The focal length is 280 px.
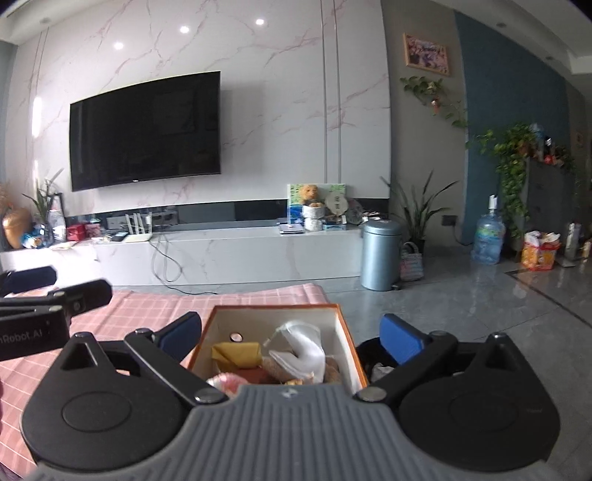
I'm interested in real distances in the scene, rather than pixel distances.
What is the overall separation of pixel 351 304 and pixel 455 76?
201.7 centimetres

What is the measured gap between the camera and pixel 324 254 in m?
1.719

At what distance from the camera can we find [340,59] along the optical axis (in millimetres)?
1566

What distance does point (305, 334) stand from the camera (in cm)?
42.9

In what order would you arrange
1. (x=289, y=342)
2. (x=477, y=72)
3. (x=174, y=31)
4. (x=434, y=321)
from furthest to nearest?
(x=477, y=72)
(x=174, y=31)
(x=434, y=321)
(x=289, y=342)

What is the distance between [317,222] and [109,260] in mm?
1410

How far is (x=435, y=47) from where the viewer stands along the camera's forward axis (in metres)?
1.566

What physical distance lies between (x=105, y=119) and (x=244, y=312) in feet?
5.989

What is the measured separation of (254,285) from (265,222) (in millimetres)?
447

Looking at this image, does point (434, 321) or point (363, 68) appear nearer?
point (434, 321)

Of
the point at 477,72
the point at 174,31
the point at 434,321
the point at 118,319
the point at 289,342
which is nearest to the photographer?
the point at 289,342

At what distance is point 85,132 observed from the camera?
141.0 centimetres

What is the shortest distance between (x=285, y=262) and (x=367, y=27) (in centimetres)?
181.9

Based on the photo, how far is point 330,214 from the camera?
178.6 cm

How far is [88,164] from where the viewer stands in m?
1.488

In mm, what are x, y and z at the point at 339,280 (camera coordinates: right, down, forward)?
(306, 193, 1767)

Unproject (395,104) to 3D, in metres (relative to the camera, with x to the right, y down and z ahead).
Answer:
(0.752, -1.062, 1.717)

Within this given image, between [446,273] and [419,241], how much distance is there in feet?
1.082

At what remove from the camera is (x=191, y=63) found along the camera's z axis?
146.9 cm

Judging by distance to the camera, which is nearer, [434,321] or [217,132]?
[434,321]

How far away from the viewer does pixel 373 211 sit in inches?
74.75

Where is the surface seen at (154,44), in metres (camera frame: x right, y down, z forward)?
(-0.980, -1.459, 1.371)
